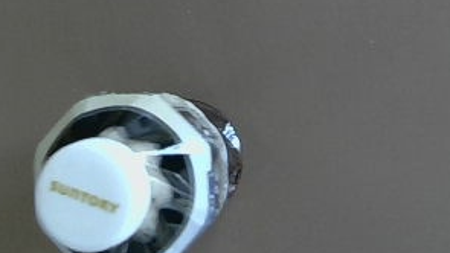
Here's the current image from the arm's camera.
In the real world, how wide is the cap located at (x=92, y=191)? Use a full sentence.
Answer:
The cap located at (x=92, y=191) is roughly 3.2 centimeters across.
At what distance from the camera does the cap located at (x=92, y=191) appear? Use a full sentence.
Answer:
Relative to the camera, the cap located at (x=92, y=191) sits at a depth of 19.8 centimeters.
